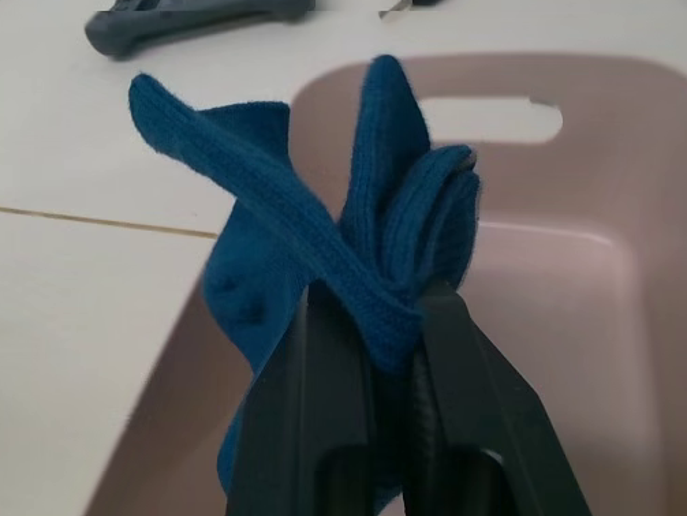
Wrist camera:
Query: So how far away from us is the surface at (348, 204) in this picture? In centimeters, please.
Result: Roughly 8.8 centimeters.
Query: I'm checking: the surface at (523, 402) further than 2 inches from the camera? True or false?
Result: true
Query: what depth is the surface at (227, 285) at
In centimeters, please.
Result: About 10.5 centimeters from the camera.
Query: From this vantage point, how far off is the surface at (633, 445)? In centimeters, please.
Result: Around 20.9 centimeters.
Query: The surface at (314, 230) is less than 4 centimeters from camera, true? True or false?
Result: false
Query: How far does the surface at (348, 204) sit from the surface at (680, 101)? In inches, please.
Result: Roughly 6.8 inches.
